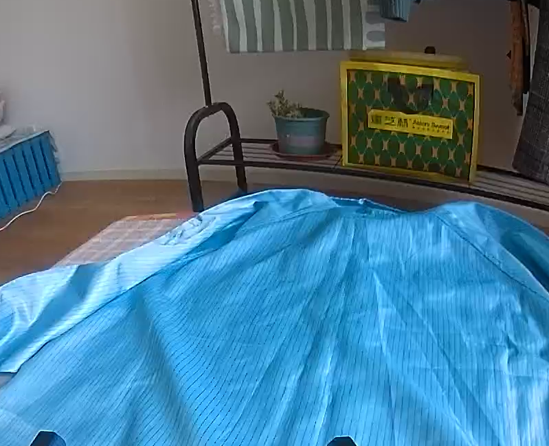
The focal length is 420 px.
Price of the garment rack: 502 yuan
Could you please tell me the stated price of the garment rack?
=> The stated price of the garment rack is 502 yuan.
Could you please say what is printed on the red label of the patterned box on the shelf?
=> The label is actually yellow, with dark lettering.
distance camera the point at <212, 204>
Reply in plain English.
=> I'd say 149.1 cm.
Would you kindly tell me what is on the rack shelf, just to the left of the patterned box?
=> It is a small potted plant.
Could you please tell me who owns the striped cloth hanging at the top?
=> Sorry, the photo can't show that.
Estimate depth: the blue pinstriped work coat at <325, 397>. Reply in plain English.
=> I'd estimate 29.2 cm.
